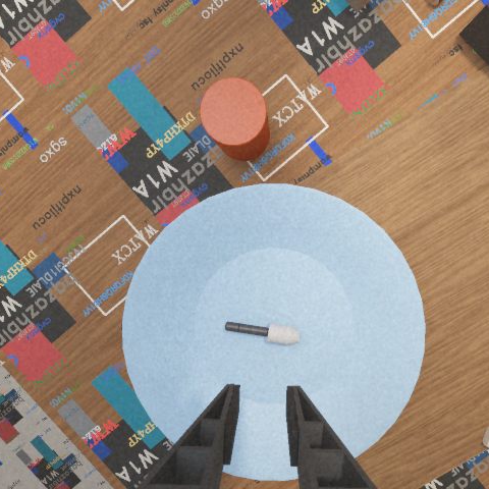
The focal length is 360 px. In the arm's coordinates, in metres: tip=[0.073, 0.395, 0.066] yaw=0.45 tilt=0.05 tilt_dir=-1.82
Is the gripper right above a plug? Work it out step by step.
Plug: at (272, 331)
Where the gripper would land: (272, 312)
Offset right in the picture ≈ 0.001 m
Offset up in the picture ≈ -0.009 m
Picture right, in the arm's axes = (cos(yaw), sin(yaw)) = (cos(0.45), sin(0.45)) = (0.900, 0.435)
Picture up, in the arm's axes = (-sin(yaw), cos(yaw)) = (-0.435, 0.900)
Move = offset right * picture right + offset up * picture up = 0.001 * (0.900, 0.435) + (-0.009) * (-0.435, 0.900) = (0.005, -0.008) m
New position = tip + move = (0.073, 0.395) + (0.005, -0.008) = (0.078, 0.387) m
Length of the move = sqrt(0.005^2 + (-0.008)^2) = 0.009 m
Lined up (within 0.02 m)? 0.009 < 0.02, so yes
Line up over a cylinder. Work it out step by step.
Cylinder: at (235, 118)
Where the gripper would land: (272, 312)
Offset right in the picture ≈ -0.023 m
Offset up in the picture ≈ 0.121 m
Picture right, in the arm's axes = (cos(yaw), sin(yaw)) = (cos(0.45), sin(0.45)) = (0.900, 0.435)
Picture up, in the arm's axes = (-sin(yaw), cos(yaw)) = (-0.435, 0.900)
Move = offset right * picture right + offset up * picture up = -0.023 * (0.900, 0.435) + 0.121 * (-0.435, 0.900) = (-0.073, 0.099) m
New position = tip + move = (0.073, 0.395) + (-0.073, 0.099) = (0.000, 0.494) m
Length of the move = sqrt((-0.073)^2 + 0.099^2) = 0.123 m
Lined up before the move (within 0.02 m)? 0.123 >= 0.02, so no
